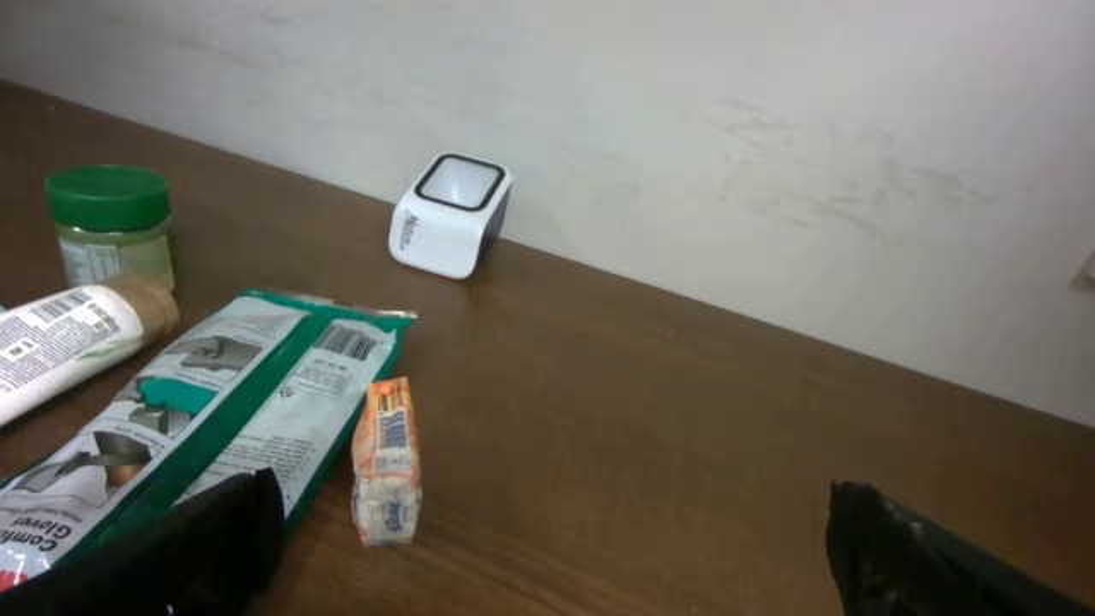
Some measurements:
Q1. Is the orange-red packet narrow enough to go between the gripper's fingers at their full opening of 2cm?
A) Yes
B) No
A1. B

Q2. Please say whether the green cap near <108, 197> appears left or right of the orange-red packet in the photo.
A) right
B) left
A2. B

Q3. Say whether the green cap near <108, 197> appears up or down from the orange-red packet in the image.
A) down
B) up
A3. B

